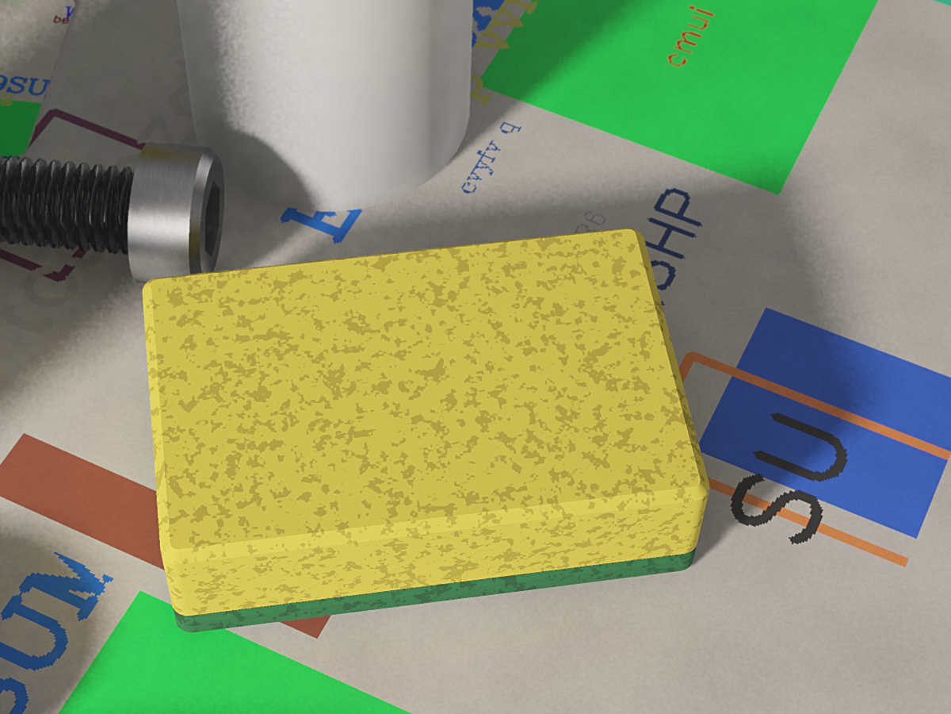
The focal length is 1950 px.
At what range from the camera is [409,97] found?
1.402 feet

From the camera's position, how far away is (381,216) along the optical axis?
44.8cm

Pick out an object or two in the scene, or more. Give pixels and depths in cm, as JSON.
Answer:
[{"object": "sponge", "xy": [417, 428], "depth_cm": 37.8}]

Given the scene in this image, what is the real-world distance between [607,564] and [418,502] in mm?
45

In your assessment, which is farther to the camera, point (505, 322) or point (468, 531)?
point (505, 322)

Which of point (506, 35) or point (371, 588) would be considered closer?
point (371, 588)

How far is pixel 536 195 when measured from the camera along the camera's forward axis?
0.453 metres

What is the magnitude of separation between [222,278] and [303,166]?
48 mm

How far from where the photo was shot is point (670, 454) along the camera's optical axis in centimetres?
37.6

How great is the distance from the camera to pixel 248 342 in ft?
1.277

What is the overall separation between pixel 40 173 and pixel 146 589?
0.318 feet

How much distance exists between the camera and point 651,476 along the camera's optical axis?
1.223ft

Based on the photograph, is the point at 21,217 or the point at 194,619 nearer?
the point at 194,619

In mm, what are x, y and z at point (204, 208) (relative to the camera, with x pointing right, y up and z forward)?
(-58, 32, 416)

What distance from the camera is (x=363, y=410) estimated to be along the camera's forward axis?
38.0 centimetres

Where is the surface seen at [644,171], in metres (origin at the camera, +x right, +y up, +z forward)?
(0.040, 0.044, 0.458)

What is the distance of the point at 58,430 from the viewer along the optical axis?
0.412 metres

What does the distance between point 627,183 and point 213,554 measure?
0.148 metres
